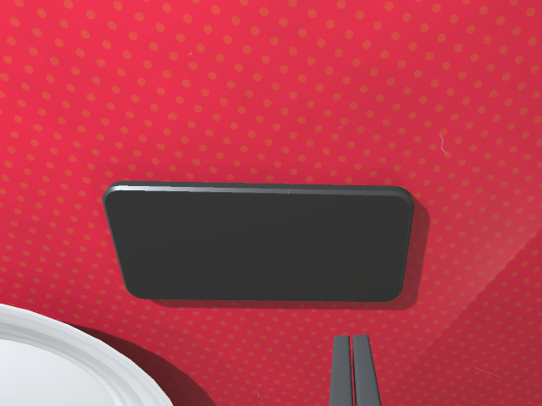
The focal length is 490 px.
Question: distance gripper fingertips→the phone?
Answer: 11.3cm

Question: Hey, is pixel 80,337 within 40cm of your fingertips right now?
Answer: yes

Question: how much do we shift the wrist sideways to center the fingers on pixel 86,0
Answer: 10.2cm left

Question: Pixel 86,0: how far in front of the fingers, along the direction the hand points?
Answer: 10.6cm

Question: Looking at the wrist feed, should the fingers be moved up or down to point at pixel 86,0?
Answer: up

